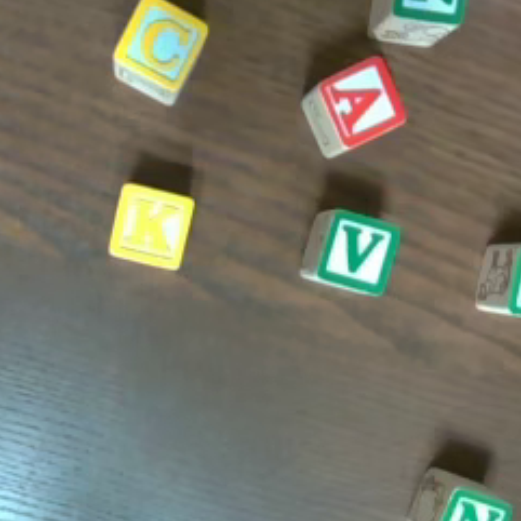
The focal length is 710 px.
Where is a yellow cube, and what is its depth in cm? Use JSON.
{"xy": [154, 212], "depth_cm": 28.7}
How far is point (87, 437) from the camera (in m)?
0.328
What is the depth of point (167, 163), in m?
0.315
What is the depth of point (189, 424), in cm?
33.0
